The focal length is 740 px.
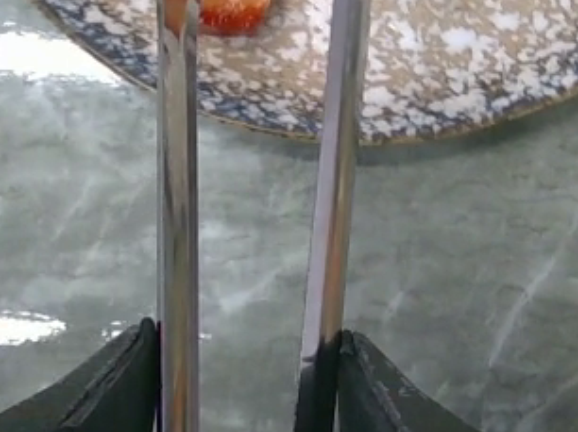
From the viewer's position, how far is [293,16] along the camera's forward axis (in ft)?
0.761

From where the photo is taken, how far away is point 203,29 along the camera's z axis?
0.735ft

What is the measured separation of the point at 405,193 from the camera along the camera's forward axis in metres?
0.240

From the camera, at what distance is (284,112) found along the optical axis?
0.724 ft

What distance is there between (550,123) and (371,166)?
0.058 m

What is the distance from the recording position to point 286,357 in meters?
0.243

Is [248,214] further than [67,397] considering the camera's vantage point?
Yes

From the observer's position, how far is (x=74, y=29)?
0.219 metres

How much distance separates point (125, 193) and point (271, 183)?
0.158ft

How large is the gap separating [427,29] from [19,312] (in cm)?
16.1

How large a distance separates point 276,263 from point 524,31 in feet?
0.343

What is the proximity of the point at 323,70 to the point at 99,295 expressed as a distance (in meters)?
0.104

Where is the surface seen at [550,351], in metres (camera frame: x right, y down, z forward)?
(0.085, 0.044, 0.239)

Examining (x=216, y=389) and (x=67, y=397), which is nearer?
(x=67, y=397)

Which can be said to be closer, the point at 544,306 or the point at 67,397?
the point at 67,397

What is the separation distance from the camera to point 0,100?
0.246m

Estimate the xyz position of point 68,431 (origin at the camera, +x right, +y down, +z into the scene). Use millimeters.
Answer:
(-27, 26, 89)

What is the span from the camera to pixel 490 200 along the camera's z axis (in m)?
0.239

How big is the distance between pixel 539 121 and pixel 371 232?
0.064m

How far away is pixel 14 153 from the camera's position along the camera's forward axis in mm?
246

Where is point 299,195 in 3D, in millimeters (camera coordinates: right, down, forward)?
(3, -7, 242)
